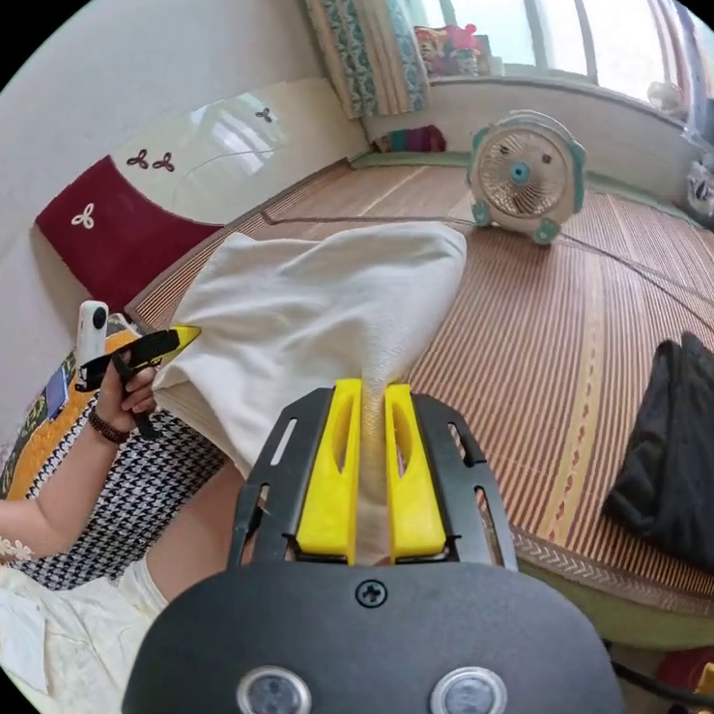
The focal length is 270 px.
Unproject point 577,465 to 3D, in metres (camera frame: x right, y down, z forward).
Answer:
(0.272, 0.128, 0.247)

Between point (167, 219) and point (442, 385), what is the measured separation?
1.068m

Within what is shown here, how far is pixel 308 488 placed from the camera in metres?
0.070

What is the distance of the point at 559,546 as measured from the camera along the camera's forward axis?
0.652ft

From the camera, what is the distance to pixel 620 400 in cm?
26.6

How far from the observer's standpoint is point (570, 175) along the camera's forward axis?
39.4 cm

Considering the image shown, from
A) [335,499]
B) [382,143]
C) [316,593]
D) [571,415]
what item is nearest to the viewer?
[316,593]

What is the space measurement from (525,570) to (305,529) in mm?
312

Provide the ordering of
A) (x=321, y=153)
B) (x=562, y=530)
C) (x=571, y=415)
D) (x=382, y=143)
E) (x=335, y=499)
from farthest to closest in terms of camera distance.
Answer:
(x=382, y=143), (x=321, y=153), (x=571, y=415), (x=562, y=530), (x=335, y=499)

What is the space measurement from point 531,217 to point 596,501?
1.946 ft

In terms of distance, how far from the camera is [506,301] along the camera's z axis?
44.2 cm

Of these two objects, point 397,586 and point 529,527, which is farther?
point 529,527

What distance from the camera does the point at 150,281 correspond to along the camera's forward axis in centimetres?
79.9

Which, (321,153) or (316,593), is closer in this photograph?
(316,593)

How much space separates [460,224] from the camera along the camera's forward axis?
65.0cm

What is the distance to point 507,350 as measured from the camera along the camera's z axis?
0.380 m

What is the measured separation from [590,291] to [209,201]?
124.2 cm

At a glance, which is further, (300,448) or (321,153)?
(321,153)

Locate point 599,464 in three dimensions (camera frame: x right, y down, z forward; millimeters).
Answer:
(302, 127, 234)

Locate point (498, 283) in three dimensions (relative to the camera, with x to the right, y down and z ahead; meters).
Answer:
(0.270, -0.149, 0.475)

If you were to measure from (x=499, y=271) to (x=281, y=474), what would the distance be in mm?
567

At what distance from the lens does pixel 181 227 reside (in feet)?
2.756

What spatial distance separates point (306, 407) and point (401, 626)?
0.078 m
